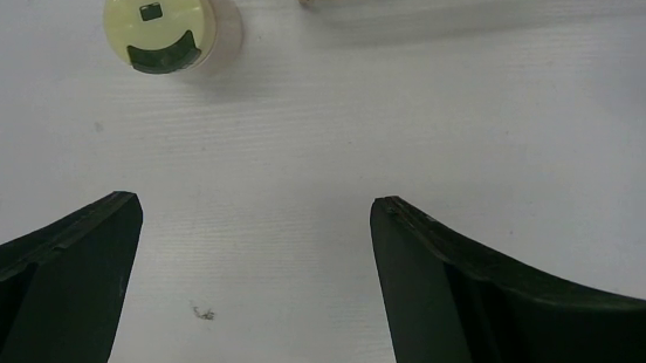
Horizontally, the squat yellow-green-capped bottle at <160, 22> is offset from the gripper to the left.
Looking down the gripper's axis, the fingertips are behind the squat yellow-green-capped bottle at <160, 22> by 3.6 in.
